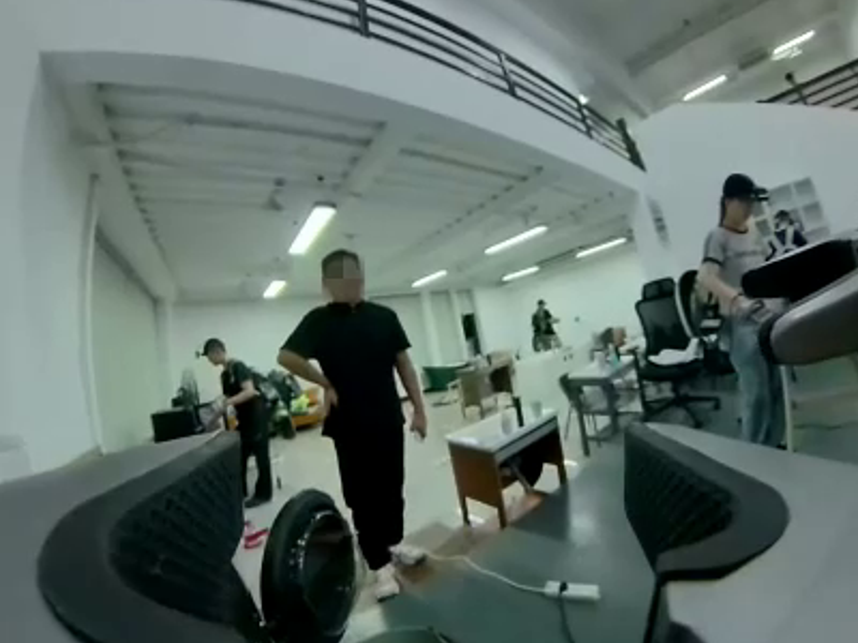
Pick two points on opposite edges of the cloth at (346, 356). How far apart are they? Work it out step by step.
Actual size ≈ 59.4 cm
Opposite edges: (346, 305), (346, 434)
Size in pixels = 434 - 305 = 129 px
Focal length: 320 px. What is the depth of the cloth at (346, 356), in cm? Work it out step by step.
Depth = focal length * actual size / size in pixels = 320 * 59.4 / 129 = 147.3 cm
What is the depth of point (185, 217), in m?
2.765
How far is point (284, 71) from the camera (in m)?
1.312
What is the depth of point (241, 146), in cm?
207.1
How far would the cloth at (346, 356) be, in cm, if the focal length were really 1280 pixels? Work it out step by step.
Depth = focal length * actual size / size in pixels = 1280 * 59.4 / 129 = 589.4 cm
